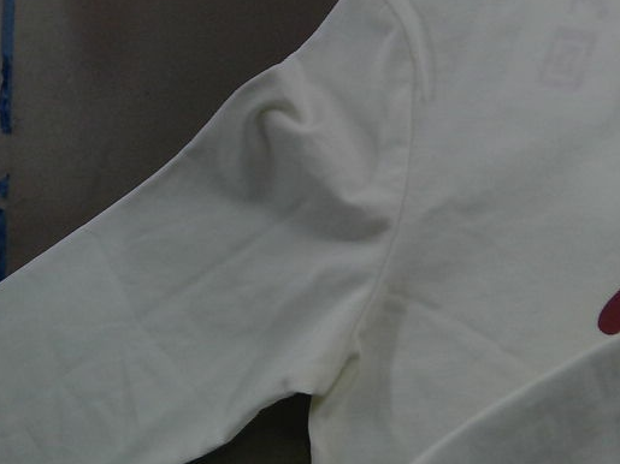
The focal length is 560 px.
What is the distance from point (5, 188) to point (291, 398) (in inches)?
8.76

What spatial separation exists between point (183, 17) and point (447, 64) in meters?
0.156

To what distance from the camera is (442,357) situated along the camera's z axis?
24.7 cm

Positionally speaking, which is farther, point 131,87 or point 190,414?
point 131,87

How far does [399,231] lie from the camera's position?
265 millimetres

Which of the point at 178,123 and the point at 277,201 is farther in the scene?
the point at 178,123

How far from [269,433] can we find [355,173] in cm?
13.3

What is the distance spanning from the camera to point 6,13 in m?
0.371

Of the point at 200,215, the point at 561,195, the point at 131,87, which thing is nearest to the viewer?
the point at 561,195

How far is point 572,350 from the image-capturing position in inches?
9.05

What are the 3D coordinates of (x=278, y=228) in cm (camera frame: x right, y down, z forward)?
(-1.6, -0.2, 28.4)

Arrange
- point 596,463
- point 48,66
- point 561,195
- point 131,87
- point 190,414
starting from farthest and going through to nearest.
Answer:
1. point 48,66
2. point 131,87
3. point 190,414
4. point 561,195
5. point 596,463

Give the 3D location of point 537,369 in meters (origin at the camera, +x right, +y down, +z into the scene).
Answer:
(0.096, 0.058, 0.233)

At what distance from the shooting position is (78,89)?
34.0 centimetres

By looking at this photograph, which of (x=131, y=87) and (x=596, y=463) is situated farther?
(x=131, y=87)

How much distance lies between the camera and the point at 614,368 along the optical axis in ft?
0.652

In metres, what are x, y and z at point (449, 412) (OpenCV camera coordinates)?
(0.061, 0.079, 0.242)

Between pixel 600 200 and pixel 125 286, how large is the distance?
239 mm

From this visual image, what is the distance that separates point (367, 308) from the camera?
0.263m

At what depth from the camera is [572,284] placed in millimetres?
235

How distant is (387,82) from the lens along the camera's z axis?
280 mm

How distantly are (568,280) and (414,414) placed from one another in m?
0.088

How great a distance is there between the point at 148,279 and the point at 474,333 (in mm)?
171
